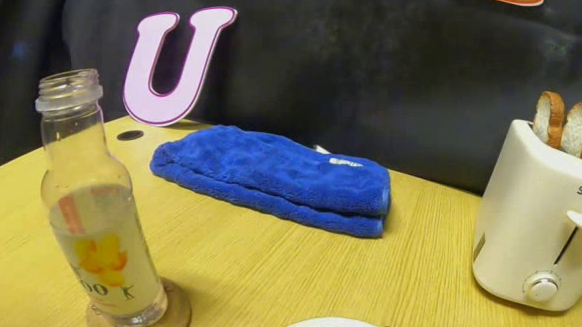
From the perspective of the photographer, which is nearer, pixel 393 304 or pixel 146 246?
pixel 146 246

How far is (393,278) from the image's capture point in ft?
0.92

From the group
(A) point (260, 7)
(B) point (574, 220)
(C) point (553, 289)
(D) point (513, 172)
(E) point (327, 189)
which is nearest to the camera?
(B) point (574, 220)

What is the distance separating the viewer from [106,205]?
16.5 centimetres

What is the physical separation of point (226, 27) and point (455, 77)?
429 millimetres

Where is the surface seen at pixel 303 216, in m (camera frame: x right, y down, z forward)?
(0.013, 0.069, 0.365)

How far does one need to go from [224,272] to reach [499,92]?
453 mm

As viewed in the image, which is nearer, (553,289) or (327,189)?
(553,289)

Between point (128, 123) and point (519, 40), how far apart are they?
781mm

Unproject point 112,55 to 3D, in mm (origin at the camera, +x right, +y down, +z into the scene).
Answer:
(-427, -291, 627)

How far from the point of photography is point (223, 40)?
1.941 ft

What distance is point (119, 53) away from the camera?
0.63 meters

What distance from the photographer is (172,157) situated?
443 millimetres

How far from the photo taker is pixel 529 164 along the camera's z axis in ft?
0.69

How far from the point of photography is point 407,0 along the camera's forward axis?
41.1 cm

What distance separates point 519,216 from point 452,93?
0.942ft

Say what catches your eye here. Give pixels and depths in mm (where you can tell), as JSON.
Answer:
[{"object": "clear uncapped glass water bottle", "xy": [98, 219]}, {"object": "folded blue towel", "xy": [273, 177], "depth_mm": 399}, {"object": "cream two-slot toaster", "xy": [554, 234], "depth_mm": 189}]

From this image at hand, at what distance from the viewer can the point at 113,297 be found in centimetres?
18.1
